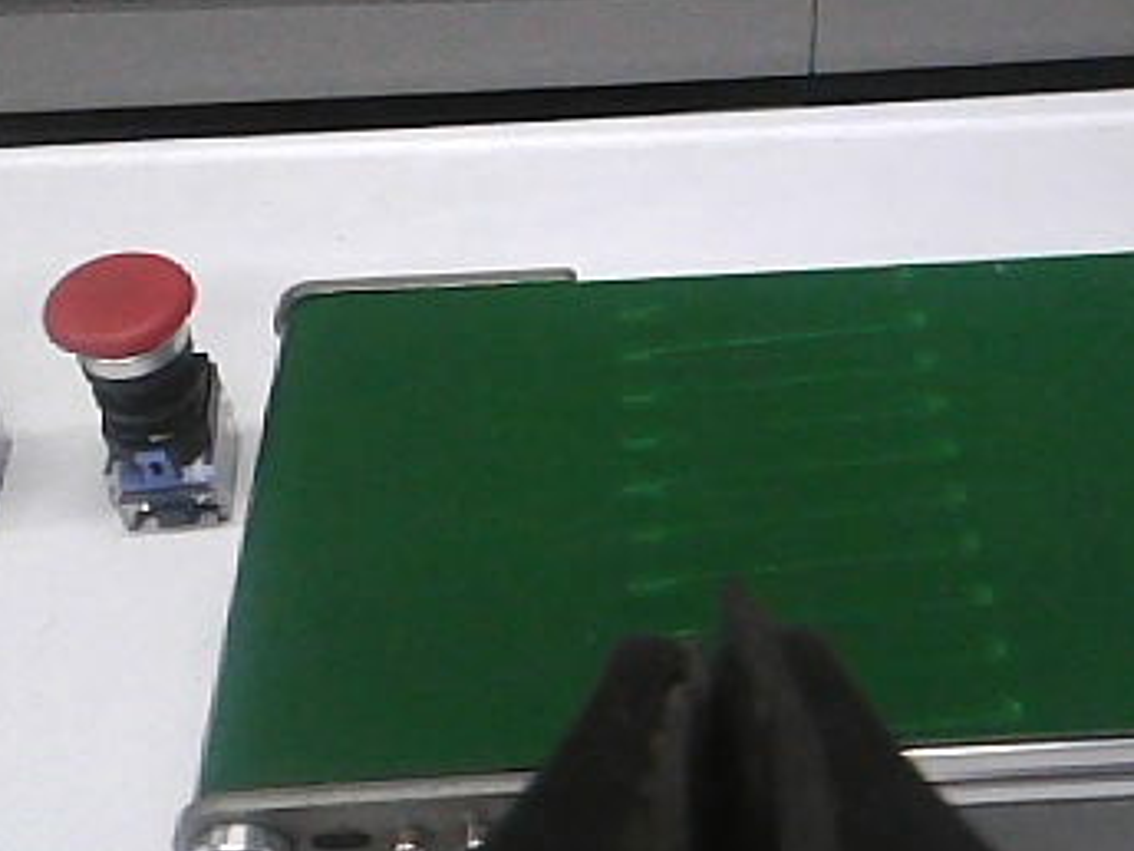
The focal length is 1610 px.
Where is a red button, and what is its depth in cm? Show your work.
Location: (120, 305)
Edges: (47, 306), (189, 306)
Apparent size = 189 - 47 = 142 px
Actual size ≈ 3.6 cm
Distance = focal length * actual size / apparent size = 1610 * 3.6 / 142 = 40.8 cm
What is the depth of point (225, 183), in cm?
57.8
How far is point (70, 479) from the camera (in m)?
0.48
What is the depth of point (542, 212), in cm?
56.4
